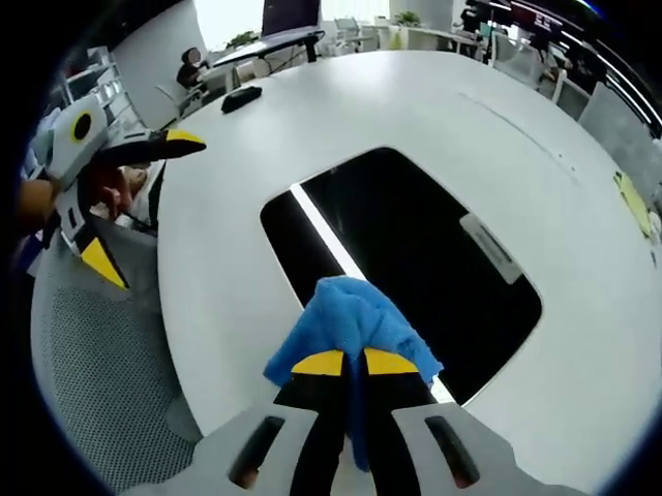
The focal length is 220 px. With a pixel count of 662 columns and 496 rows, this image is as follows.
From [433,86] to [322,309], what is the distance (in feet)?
1.571

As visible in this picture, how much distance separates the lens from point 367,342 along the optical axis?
11.1 centimetres

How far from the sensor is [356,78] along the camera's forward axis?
363 millimetres

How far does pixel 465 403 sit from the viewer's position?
105 mm

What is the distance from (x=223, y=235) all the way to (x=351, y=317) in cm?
15.3

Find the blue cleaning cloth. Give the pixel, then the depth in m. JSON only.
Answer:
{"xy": [347, 321], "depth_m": 0.116}

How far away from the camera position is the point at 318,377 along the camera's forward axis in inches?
3.06

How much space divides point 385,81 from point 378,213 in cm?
36.9

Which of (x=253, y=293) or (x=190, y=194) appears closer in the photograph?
(x=253, y=293)

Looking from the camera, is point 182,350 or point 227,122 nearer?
point 182,350

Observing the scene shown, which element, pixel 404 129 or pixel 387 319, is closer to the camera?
pixel 387 319

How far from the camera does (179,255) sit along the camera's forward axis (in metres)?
0.186

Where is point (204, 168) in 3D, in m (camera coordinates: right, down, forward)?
(-0.207, -0.123, 0.254)

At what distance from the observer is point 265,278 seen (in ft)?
0.544

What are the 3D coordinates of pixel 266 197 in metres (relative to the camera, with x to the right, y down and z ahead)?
(-0.080, -0.056, 0.207)

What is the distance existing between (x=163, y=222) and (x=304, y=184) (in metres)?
0.206

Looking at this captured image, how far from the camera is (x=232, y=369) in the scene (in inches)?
5.23

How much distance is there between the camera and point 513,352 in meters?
0.114
